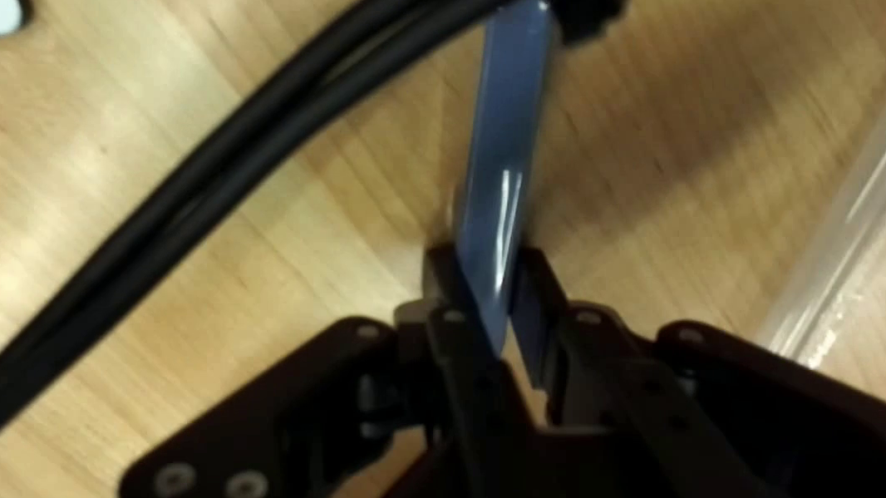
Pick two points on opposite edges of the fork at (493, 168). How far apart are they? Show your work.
Actual size ≈ 1.6 cm
Endpoints: (467, 165), (529, 174)
Apparent size = √((529 - 467)² + (174 - 165)²) = 63 px
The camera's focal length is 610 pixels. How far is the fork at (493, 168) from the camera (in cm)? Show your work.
Distance from the camera = focal length · actual size / apparent size = 610 · 1.6 / 63 = 15.5 cm
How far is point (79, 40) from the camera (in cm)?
15.9
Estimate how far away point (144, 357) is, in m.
0.20
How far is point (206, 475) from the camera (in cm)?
8.4
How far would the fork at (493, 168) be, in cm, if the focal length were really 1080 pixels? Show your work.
Distance from the camera = focal length · actual size / apparent size = 1080 · 1.6 / 63 = 27.4 cm
